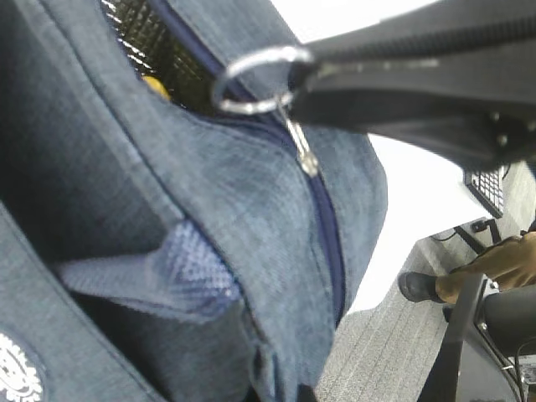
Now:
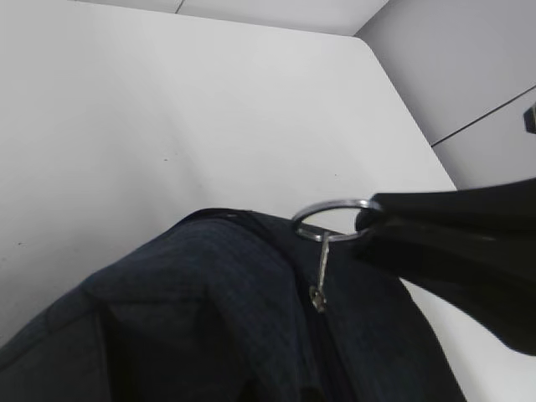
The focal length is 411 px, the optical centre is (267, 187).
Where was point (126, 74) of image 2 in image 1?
out of view
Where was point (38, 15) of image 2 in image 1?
out of view
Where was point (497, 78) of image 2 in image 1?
out of view
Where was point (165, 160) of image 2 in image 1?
out of view
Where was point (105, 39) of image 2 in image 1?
out of view
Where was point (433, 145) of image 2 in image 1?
out of view
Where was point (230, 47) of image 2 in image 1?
out of view
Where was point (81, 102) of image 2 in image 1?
out of view
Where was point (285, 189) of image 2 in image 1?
out of view
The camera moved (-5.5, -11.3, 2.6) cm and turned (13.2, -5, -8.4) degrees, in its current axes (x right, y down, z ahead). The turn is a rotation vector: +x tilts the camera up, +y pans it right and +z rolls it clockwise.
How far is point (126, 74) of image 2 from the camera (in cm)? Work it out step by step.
Same point in image 1: out of view, so can't triangulate
Estimated depth ≈ 39.7 cm
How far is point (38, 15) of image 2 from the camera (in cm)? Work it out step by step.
Same point in image 1: out of view, so can't triangulate
Estimated depth ≈ 36.6 cm
